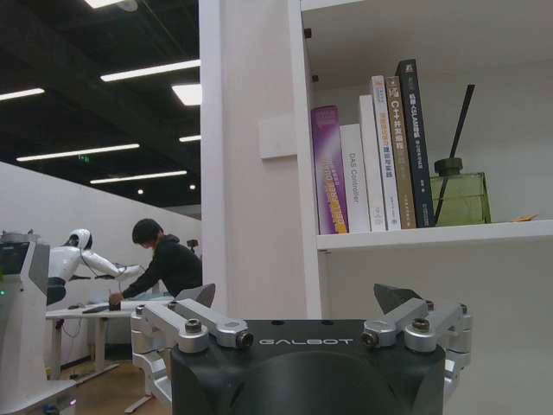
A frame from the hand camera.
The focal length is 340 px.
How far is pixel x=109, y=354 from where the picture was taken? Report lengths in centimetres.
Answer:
The camera is 394.7 cm from pixel x=109, y=354.
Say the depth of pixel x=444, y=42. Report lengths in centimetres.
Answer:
Approximately 57.5 cm.
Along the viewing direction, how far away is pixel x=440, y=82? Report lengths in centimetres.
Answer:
That's 67.6 cm.
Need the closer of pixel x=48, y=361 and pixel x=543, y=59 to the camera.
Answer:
Going with pixel x=543, y=59.
